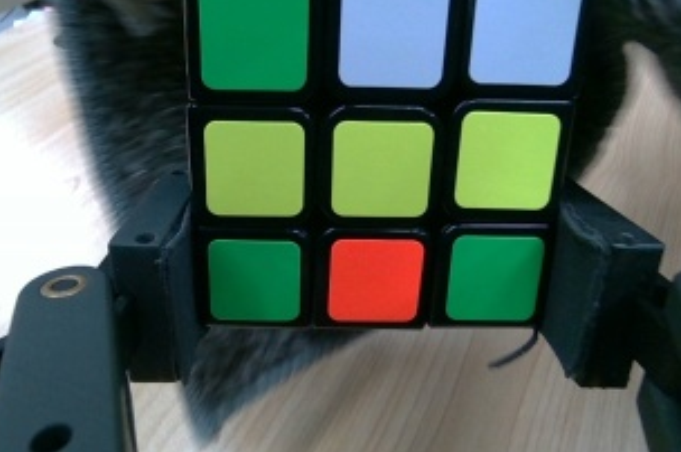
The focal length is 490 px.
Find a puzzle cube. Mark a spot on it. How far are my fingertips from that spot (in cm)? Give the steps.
Where the fingertips would meet: pixel (351, 194), depth ≈ 11.2 cm
Puzzle cube: pixel (377, 148), depth ≈ 7.9 cm
Ahead = object depth - fingertip depth = 7.9 - 11.2 = -3.3 cm
Right of the fingertips ≈ 0.1 cm
Down from the fingertips ≈ -0.8 cm
Straight-line distance = √(ahead² + right² + down²) = √((-3.3)² + 0.1² + (-0.8)²) = 3.4 cm
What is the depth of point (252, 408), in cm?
15.9
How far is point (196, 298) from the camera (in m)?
0.085
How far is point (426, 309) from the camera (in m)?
0.087
